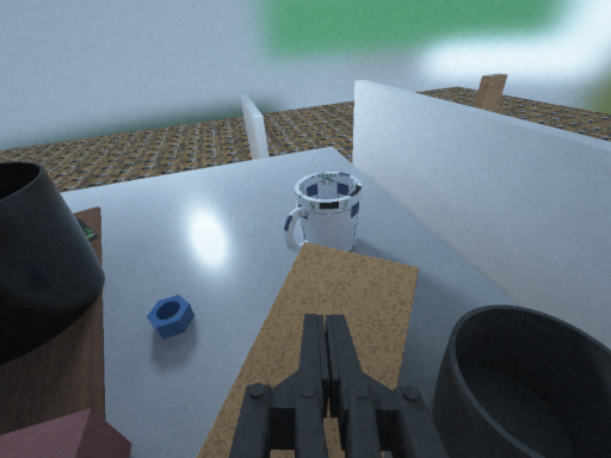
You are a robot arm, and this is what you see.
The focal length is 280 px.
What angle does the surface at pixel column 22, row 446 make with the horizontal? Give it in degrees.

0°

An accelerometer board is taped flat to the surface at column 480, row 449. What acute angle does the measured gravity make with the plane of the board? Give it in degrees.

2°

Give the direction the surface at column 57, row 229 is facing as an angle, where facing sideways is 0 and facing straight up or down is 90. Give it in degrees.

1°

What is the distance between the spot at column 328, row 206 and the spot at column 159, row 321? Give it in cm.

18.3 cm

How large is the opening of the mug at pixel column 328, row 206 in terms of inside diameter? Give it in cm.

6.1 cm

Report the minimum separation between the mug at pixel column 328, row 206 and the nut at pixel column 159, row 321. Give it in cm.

10.7 cm

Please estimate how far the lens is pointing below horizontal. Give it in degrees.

35°

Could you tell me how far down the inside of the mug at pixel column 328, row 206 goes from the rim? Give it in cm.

7.5 cm

